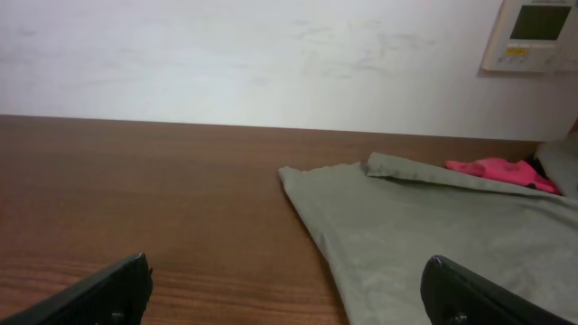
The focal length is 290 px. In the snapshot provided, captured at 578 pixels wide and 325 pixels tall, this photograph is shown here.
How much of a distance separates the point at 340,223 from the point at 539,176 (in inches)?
12.46

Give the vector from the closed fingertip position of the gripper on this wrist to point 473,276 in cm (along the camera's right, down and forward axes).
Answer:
(4.8, -0.5, -2.0)

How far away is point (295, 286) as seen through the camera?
0.29 metres

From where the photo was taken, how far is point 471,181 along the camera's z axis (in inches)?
16.81

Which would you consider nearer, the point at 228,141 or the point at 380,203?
the point at 380,203

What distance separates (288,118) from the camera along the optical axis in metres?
0.62

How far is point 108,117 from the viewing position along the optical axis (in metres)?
0.64

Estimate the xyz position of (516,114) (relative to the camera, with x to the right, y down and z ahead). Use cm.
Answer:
(47.2, -9.7, 59.6)

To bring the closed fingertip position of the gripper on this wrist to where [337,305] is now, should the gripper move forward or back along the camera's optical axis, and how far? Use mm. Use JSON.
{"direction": "forward", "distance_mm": 178}

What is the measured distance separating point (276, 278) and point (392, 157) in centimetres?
28.3

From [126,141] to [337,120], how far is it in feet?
1.38

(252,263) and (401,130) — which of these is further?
(401,130)

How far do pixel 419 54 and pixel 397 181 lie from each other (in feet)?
0.86

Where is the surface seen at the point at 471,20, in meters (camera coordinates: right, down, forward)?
(0.330, -0.251, 0.516)

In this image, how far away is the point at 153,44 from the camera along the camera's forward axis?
56.1 cm

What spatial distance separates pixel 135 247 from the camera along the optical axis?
0.33m

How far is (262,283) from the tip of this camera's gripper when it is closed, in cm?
21.6

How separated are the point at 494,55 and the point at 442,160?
8.58 inches

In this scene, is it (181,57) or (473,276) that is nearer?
(473,276)

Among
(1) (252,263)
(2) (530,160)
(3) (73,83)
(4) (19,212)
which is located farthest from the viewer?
(3) (73,83)

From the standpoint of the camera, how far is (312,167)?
0.49m

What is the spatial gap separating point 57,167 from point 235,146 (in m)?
0.29

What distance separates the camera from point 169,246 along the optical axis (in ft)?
1.08

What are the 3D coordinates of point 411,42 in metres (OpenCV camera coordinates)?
(0.232, -0.220, 0.541)

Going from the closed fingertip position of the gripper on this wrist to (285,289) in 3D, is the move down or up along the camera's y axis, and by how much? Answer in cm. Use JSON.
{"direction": "down", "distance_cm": 9.0}

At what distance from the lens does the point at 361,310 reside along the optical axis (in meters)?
0.27

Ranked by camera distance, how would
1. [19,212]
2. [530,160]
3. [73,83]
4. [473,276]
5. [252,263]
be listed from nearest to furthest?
[473,276], [252,263], [19,212], [530,160], [73,83]
